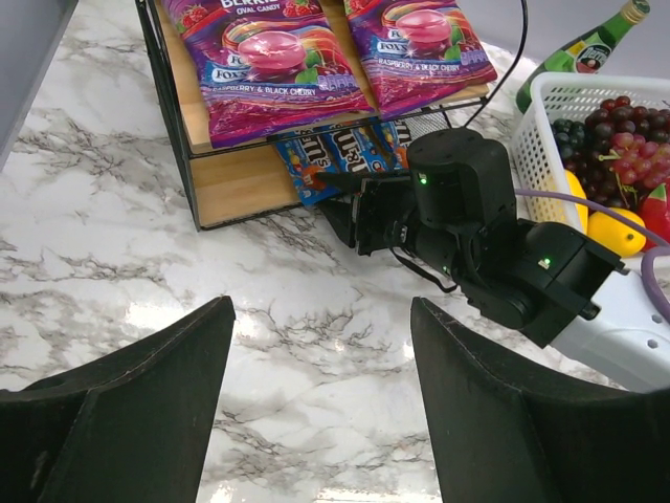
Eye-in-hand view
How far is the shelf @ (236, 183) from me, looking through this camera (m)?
0.467 m
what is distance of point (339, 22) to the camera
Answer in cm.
35.8 cm
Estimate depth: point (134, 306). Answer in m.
0.418 m
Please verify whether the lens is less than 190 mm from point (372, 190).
nope
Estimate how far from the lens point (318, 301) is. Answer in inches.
18.5 in
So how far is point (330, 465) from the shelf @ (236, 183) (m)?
0.321 m
